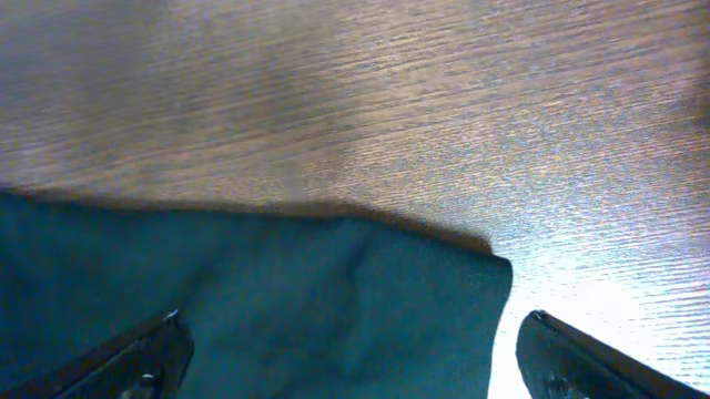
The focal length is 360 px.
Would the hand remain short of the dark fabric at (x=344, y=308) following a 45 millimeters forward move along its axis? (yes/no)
yes
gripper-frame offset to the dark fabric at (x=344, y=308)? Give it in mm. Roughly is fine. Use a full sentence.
The gripper should go 4 millimeters left, 59 millimeters down and 75 millimeters forward.
